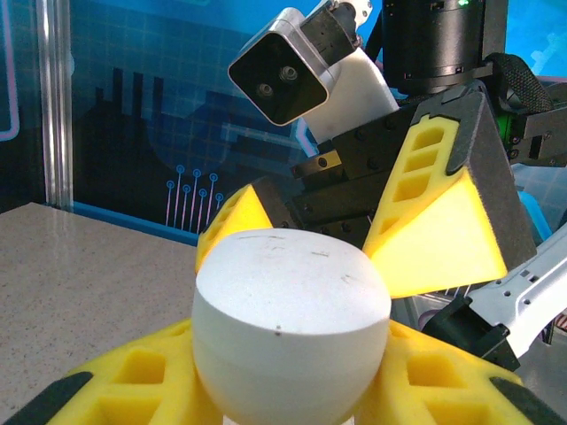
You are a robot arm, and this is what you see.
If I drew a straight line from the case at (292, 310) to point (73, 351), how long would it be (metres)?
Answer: The distance is about 0.450 m.
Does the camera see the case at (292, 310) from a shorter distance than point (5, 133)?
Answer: yes
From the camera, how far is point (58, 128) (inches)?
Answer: Maybe 27.8 in.
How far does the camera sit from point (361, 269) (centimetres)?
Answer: Depth: 7.5 cm.
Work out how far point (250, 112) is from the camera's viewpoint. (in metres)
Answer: 0.653 m.
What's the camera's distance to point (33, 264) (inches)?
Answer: 21.1 in.
